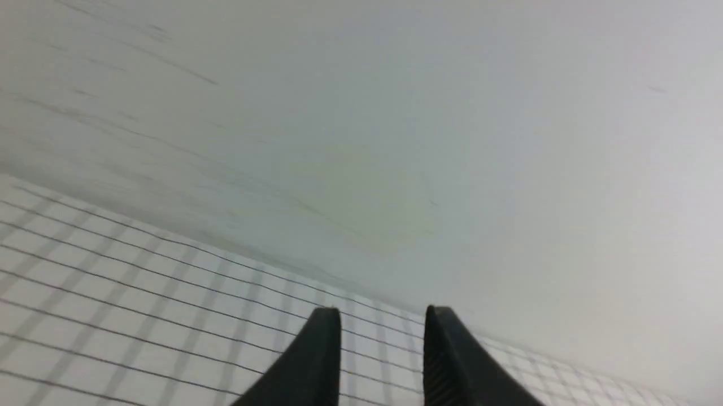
In camera coordinates, the surface at (x=368, y=295) has a depth of 742 millimetres.
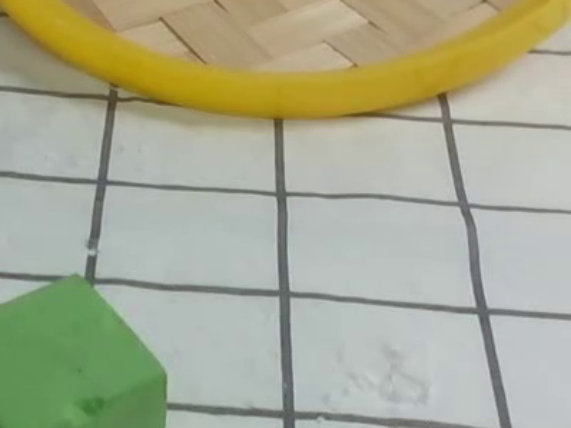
In camera coordinates, the surface at (x=434, y=321) has a depth of 319 millimetres.
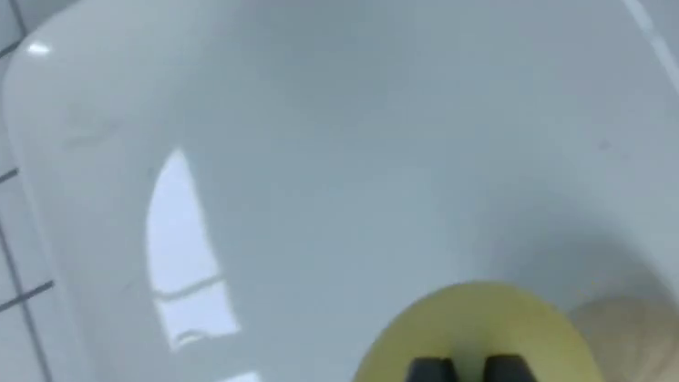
In camera coordinates, the surface at (x=160, y=203) has a depth of 321 millimetres.
